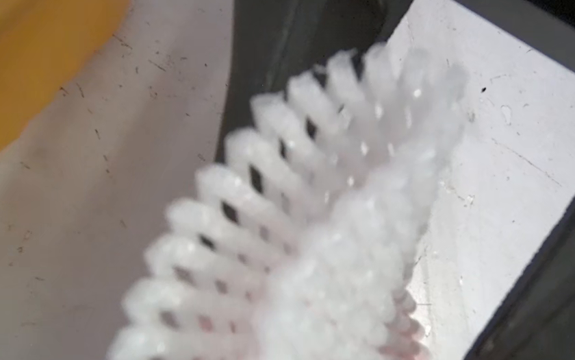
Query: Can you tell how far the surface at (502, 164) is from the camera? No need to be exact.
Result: Roughly 9 inches from the viewpoint.
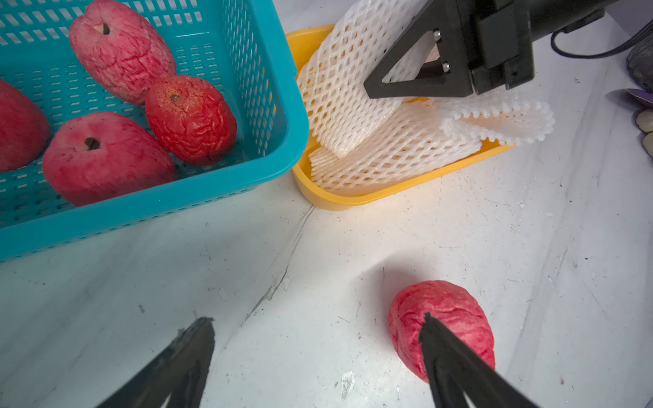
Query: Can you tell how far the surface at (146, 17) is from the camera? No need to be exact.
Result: Roughly 10 inches from the viewpoint.
